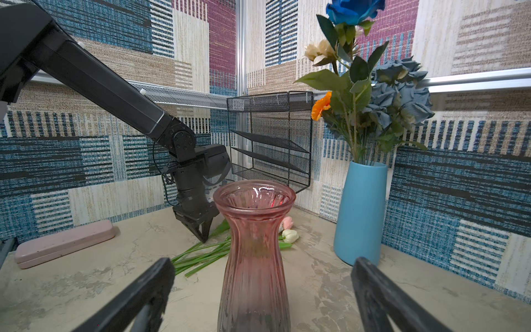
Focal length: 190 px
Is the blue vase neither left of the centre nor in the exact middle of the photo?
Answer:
yes
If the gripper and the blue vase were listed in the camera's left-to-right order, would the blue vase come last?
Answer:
yes
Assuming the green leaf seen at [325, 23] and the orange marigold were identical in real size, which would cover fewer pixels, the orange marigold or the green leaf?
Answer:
the orange marigold
